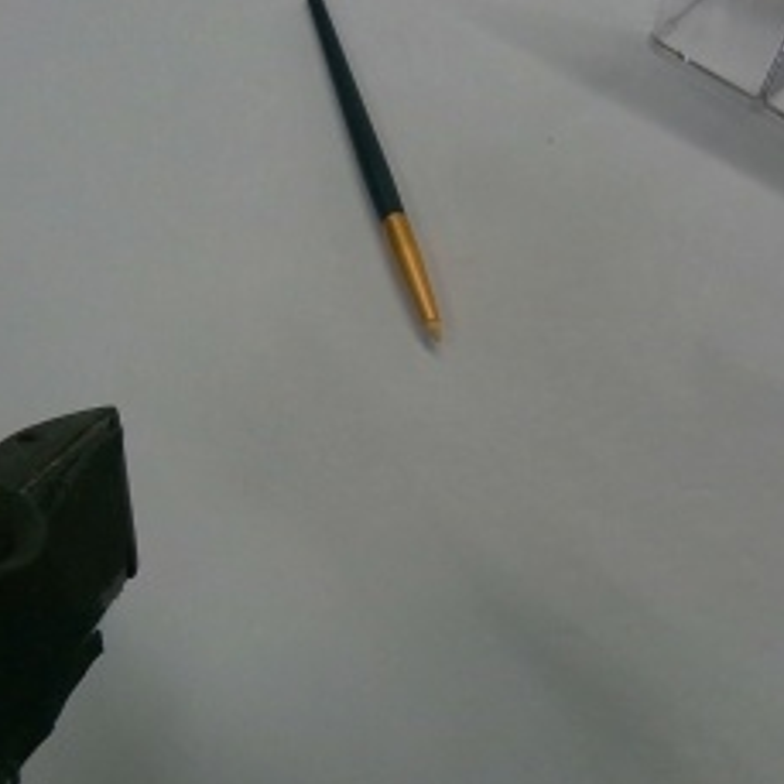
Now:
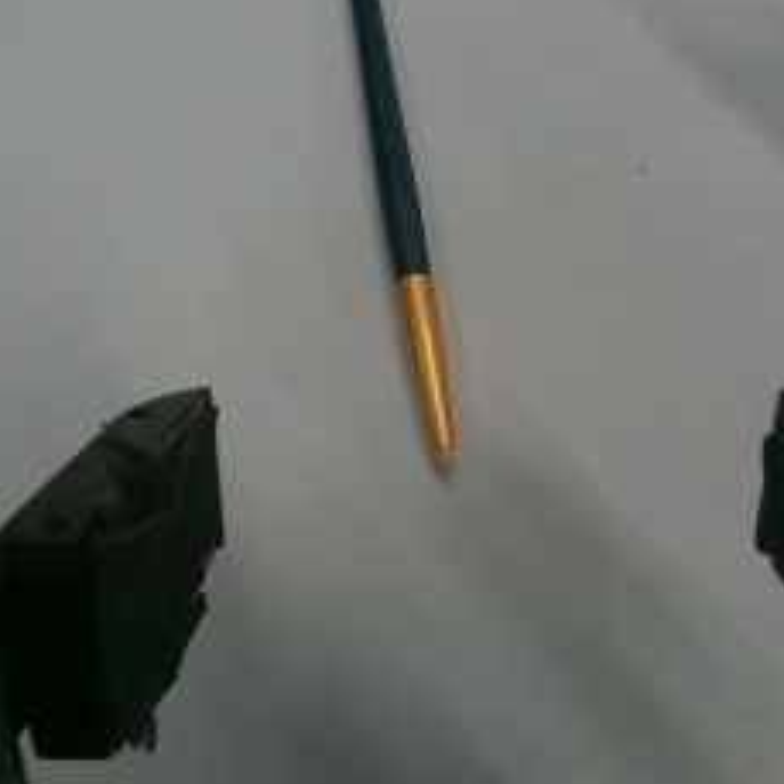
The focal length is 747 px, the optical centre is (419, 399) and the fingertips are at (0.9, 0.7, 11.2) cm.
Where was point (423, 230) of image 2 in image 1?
[393, 182]
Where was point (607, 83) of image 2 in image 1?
[515, 92]
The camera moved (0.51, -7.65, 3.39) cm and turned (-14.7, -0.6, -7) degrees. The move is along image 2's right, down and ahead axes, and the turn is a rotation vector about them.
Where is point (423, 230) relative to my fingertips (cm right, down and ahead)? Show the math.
Match in image 1: (393, 182)
Lens distortion: small
With the camera's turn undone = (393, 182) rotated by (14.7, 0.6, 7) degrees = (441, -49)
Parallax in y = -49 - 230 = -279 px
Pixels from centre = -49 - 399 = -448 px
Depth = (focal length · move down - pixels from centre · move ahead) / parallax = (747 · (-7.65) - (-448) · 3.39) / (-279) = (-5714.55 - (-1518.72)) / (-279) = -4195.83 / (-279) = 15.0 cm
Right of the camera = (x - centre x) · depth / focal length = (423 - 419) · 15.0 / 747 = 0.1 cm
Down from the camera = (y - centre y) · depth / focal length = (230 - 399) · 15.0 / 747 = -3.4 cm
From the fingertips = (right, down, depth) - fingertips = (0.1, -3.4, 15.0) - (0.9, 0.7, 11.2) = (-0.8, -4.1, 3.8) cm
Between the fingers? no
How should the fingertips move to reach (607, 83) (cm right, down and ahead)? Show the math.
Match in image 1: (515, 92)
Lens distortion: small
With the camera's turn undone = (515, 92) rotated by (14.7, 0.6, 7) degrees = (594, -147)
Parallax in y = -147 - 83 = -230 px
Pixels from centre = -147 - 399 = -546 px
Depth = (focal length · move down - pixels from centre · move ahead) / parallax = (747 · (-7.65) - (-546) · 3.39) / (-230) = (-5714.55 - (-1850.94)) / (-230) = -3863.61 / (-230) = 16.8 cm
Right of the camera = (x - centre x) · depth / focal length = (607 - 419) · 16.8 / 747 = 4.2 cm
Down from the camera = (y - centre y) · depth / focal length = (83 - 399) · 16.8 / 747 = -7.1 cm
From the fingertips = (right, down, depth) - fingertips = (4.2, -7.1, 16.8) - (0.9, 0.7, 11.2) = (3.3, -7.8, 5.6) cm
Between the fingers? no
